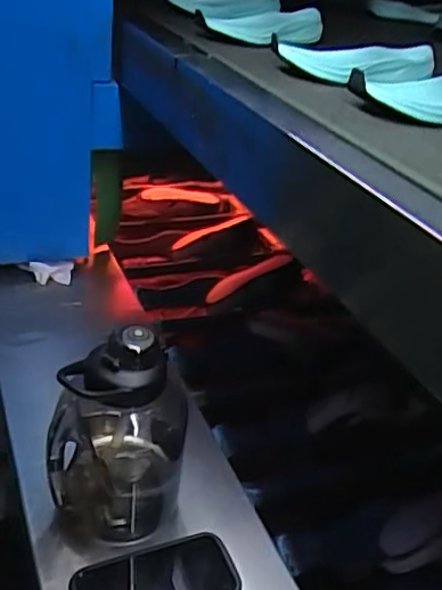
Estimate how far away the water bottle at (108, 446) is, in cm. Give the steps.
Endpoints: (131, 324), (101, 542)
Real span ≈ 22.4 cm
Span in the image = √((131 − 101)² + (542 − 324)²) = 220 px
Focal length ≈ 650 px
Distance = focal length × real span / span in the image = 650 × 22.4 / 220 = 66.2 cm
